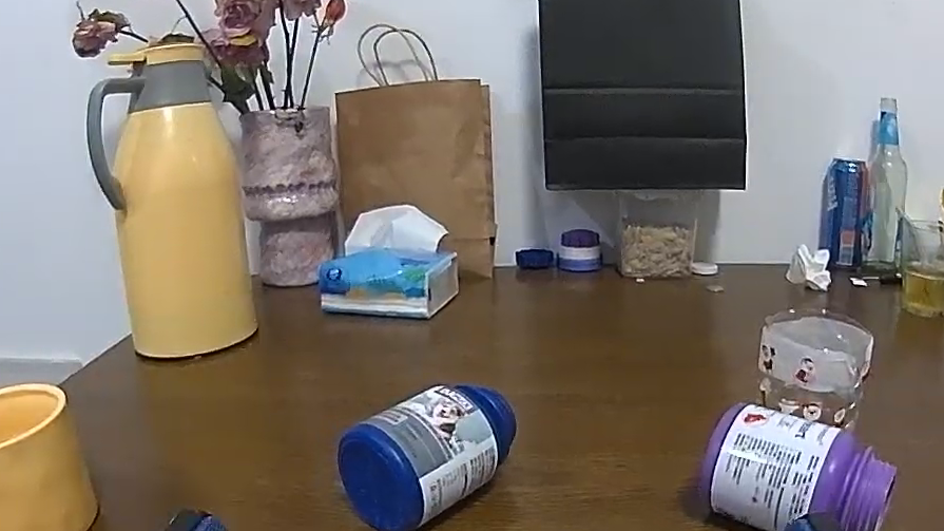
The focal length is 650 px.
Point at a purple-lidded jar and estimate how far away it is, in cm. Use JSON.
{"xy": [768, 467], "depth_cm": 30.0}
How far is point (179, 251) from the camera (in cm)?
56.7
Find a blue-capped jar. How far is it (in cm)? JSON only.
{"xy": [434, 448], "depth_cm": 33.5}
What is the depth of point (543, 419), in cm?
46.8
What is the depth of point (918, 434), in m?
0.412
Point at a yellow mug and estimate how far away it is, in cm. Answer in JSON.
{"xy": [12, 467], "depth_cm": 27.3}
